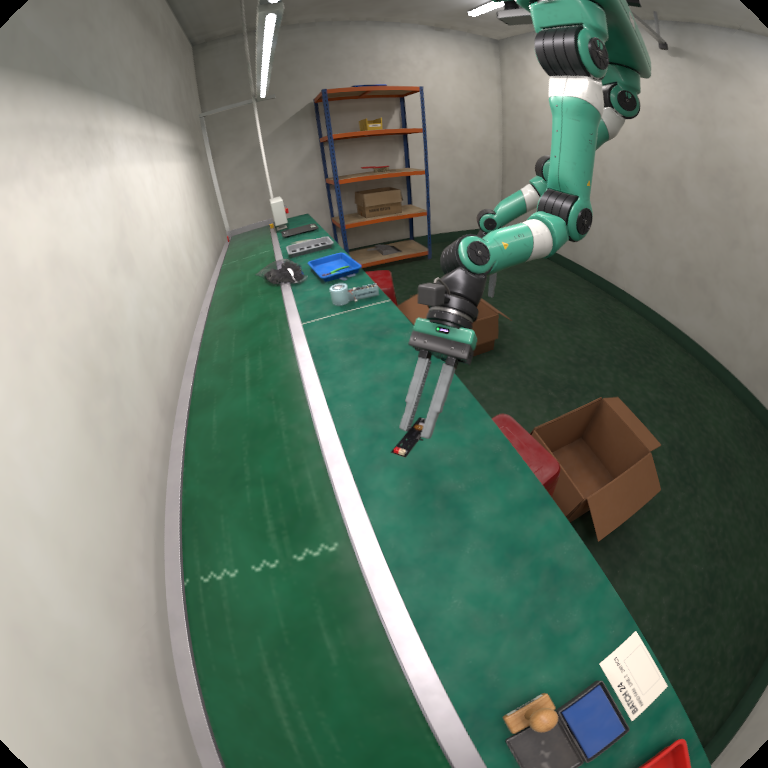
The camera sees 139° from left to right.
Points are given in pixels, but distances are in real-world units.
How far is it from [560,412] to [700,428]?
3.466 feet

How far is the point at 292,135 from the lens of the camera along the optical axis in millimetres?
2225

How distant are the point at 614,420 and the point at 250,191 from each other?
3.31 m

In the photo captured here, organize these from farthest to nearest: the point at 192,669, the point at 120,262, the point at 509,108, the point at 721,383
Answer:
1. the point at 509,108
2. the point at 721,383
3. the point at 120,262
4. the point at 192,669

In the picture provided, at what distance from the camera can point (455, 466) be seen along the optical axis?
504 millimetres

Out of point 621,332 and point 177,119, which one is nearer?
point 177,119

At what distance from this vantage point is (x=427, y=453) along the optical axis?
20.82 inches

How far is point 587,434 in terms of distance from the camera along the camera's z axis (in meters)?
1.30

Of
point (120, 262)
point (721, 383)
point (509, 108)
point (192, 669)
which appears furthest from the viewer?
point (509, 108)

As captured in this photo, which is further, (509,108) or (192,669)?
(509,108)

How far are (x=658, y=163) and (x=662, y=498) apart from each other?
7.982 feet

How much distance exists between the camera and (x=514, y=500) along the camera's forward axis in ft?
1.46

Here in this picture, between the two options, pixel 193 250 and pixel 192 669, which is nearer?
pixel 192 669

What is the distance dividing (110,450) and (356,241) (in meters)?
3.22

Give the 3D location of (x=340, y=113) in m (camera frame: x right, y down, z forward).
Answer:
(-0.416, -2.584, 2.217)

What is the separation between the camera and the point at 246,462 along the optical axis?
1.789 ft

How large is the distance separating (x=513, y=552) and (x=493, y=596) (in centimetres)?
7.2

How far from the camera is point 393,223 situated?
125.37 inches

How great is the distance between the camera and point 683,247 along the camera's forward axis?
1.49 m

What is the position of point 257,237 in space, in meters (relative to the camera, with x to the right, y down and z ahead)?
(-0.831, -0.962, 1.806)

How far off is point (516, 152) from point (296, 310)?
11.589 ft

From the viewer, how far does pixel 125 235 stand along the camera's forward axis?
0.63 m

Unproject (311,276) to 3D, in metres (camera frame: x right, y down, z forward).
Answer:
(-0.278, -0.413, 1.143)
